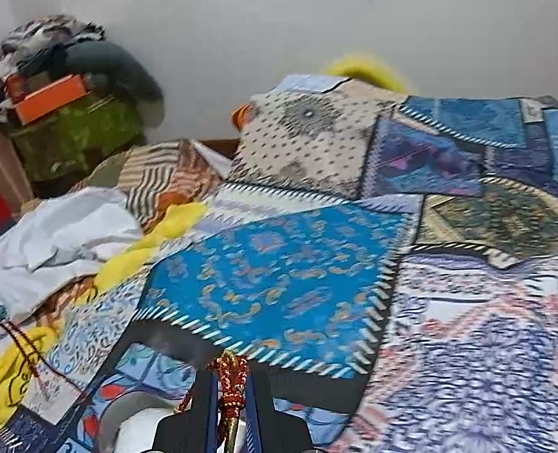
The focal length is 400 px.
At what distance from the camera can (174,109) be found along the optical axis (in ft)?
5.72

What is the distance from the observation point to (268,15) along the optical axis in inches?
54.18

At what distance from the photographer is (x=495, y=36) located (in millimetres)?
1141

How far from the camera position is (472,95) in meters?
1.30

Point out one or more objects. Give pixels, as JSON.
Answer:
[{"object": "red-and-gold bracelet", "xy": [231, 374]}, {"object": "cord", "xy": [30, 349]}]

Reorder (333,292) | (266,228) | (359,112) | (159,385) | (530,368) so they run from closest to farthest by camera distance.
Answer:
(530,368)
(159,385)
(333,292)
(266,228)
(359,112)

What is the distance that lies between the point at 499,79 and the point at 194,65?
1219 mm

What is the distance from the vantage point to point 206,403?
9.2 cm

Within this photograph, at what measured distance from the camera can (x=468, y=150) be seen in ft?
2.10

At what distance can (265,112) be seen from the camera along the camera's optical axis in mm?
688

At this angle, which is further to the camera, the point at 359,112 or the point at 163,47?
the point at 163,47

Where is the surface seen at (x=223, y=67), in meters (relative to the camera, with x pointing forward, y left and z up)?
(1.562, 0.213, 0.669)

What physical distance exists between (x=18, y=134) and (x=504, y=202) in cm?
174.8

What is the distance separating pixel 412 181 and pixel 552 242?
265 mm

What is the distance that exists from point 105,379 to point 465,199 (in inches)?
17.41

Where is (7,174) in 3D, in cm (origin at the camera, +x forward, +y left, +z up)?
(153.5, 124.3, 29.3)

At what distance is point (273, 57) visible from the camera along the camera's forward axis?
1479 mm

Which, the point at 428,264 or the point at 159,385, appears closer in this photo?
the point at 159,385
